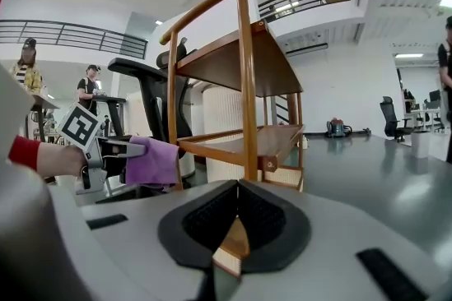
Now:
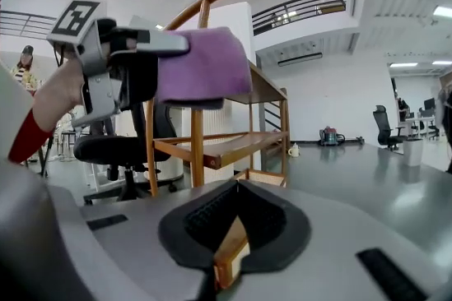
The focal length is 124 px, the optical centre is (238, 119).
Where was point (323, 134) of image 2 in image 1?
[331, 126]
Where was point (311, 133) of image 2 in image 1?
[318, 125]
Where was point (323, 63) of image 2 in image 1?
[329, 54]
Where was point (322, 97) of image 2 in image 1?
[328, 88]
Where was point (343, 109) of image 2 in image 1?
[350, 100]
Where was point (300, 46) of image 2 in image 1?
[305, 37]
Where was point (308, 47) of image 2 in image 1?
[313, 37]
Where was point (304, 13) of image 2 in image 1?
[308, 3]
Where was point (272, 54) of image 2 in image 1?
hidden
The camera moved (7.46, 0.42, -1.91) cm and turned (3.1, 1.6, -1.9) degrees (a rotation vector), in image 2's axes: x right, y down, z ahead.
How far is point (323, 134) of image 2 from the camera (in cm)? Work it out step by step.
In image 1: (331, 126)
Lens distortion: too large to triangulate
Estimated depth ≈ 256.6 cm
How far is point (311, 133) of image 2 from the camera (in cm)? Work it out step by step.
In image 1: (318, 125)
Lens distortion: too large to triangulate
Estimated depth ≈ 298.5 cm
